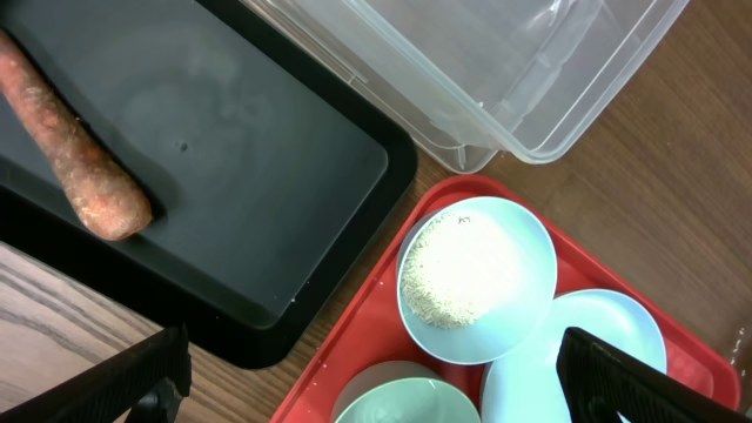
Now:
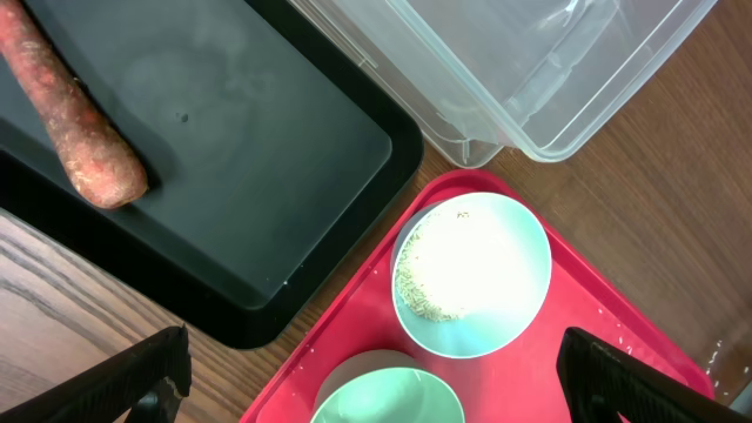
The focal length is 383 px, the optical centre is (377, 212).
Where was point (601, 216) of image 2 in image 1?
[605, 211]
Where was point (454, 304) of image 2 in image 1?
[463, 310]
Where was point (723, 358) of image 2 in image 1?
[747, 346]
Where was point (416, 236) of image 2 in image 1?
[419, 245]
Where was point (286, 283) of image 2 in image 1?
[293, 301]
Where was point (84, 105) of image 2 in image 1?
[86, 142]
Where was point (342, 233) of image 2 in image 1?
[345, 247]
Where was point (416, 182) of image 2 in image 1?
[415, 191]
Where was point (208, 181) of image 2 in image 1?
[210, 206]
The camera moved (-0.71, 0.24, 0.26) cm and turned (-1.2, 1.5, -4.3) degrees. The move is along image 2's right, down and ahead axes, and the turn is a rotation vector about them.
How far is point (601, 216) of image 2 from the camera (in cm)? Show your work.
Match in image 1: (605, 211)
Lens distortion: small
With the camera's turn undone = (605, 211) rotated by (1.2, -1.5, 4.3) degrees = (591, 220)
Parallax in x = 591 - 601 = -10 px
Pixels from centre = 591 - 377 = 214 px
Depth = (focal length * move right - pixels from centre * move ahead) / parallax = (383 * (-0.71) - 214 * 0.26) / (-10) = (-271.93 - 55.64) / (-10) = -327.57 / (-10) = 32.8 cm
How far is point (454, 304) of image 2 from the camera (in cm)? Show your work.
Match in image 1: (463, 310)
Lens distortion: small
With the camera's turn undone = (463, 310) rotated by (1.2, -1.5, 4.3) degrees = (445, 307)
Parallax in x = 445 - 454 = -9 px, too small to triangulate
Depth: about 30.9 cm
